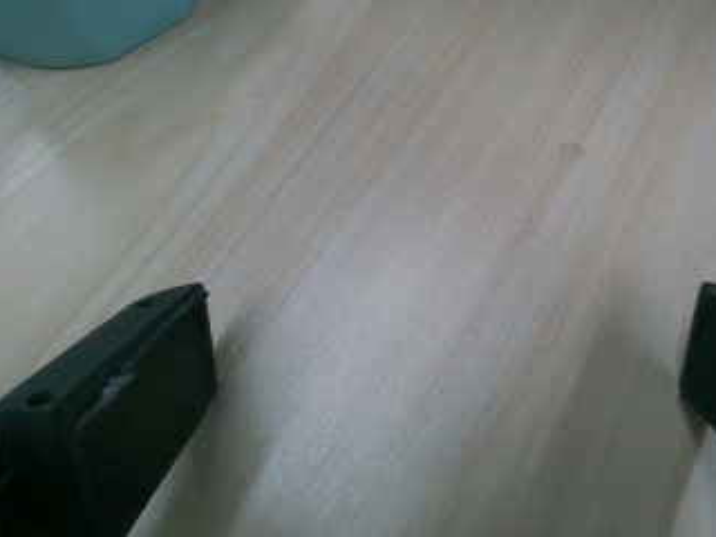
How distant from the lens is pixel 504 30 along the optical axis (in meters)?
0.145

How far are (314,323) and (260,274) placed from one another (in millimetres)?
18

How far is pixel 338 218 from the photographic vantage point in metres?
0.118

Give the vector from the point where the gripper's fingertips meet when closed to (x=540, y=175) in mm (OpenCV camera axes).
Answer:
(27, -31, 7)

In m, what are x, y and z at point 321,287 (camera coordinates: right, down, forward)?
(-0.008, 0.004, 0.110)

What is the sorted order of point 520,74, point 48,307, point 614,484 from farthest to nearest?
point 520,74
point 48,307
point 614,484

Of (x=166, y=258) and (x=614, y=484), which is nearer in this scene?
(x=614, y=484)

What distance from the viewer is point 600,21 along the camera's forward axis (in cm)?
14.4

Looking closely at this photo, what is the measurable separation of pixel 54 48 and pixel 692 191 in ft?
0.562

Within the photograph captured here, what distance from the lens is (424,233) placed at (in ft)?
0.374

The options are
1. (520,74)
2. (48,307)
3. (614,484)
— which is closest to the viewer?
(614,484)

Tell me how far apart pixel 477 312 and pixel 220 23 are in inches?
4.72

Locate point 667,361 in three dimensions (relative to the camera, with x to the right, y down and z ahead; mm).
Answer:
(65, 19, 96)

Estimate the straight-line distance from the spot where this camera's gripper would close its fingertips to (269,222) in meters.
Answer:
0.045

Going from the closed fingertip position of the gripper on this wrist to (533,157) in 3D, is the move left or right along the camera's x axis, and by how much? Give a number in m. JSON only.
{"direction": "right", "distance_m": 0.026}

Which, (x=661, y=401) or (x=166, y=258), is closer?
(x=661, y=401)

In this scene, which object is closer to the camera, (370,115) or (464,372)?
(464,372)

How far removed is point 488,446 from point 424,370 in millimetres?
19

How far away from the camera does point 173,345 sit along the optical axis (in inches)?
3.00

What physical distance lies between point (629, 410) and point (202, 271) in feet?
0.314

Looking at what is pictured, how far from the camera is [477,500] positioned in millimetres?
87

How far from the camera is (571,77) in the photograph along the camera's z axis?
5.29 inches

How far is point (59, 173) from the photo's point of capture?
0.129 metres

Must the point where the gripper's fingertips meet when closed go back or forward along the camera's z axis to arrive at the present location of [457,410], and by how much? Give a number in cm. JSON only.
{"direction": "back", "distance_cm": 1.7}

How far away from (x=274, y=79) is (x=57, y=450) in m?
0.113

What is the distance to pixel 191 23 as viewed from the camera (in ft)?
0.505

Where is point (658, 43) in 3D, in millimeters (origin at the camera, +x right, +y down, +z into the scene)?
(91, -68, 138)
